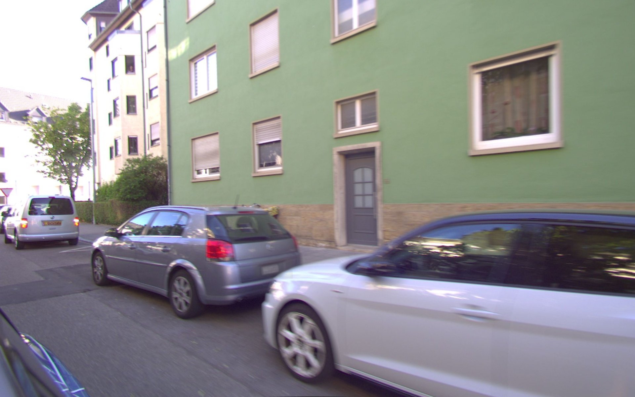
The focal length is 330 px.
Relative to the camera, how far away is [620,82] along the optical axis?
4729mm

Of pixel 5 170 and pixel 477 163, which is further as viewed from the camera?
pixel 5 170

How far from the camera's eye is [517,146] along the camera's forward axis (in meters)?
5.53

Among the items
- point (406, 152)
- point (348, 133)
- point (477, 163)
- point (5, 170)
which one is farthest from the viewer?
point (5, 170)

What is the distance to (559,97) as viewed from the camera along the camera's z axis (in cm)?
529

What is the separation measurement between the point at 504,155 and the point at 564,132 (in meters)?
0.88

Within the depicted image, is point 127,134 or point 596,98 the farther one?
point 127,134

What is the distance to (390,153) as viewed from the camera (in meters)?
7.11

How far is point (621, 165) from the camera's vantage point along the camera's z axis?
473 cm

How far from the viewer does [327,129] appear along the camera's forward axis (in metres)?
8.21

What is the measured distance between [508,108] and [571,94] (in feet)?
3.33

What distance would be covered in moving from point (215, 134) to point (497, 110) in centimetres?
885

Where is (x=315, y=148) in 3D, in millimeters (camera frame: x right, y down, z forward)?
(82, -1217, 8454)

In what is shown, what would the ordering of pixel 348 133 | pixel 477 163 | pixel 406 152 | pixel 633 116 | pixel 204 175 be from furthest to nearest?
pixel 204 175, pixel 348 133, pixel 406 152, pixel 477 163, pixel 633 116

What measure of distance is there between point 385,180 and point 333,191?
57.4 inches

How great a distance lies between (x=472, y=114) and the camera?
19.8 ft

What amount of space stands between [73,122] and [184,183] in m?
24.7

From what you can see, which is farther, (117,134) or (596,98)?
(117,134)

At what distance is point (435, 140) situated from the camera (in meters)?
6.45

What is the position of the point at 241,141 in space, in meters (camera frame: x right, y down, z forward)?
(-2.27, -1.75, 10.54)

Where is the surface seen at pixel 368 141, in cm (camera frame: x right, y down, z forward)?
(125, -122, 742)

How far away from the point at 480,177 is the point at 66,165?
119 ft

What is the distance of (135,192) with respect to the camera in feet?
52.2
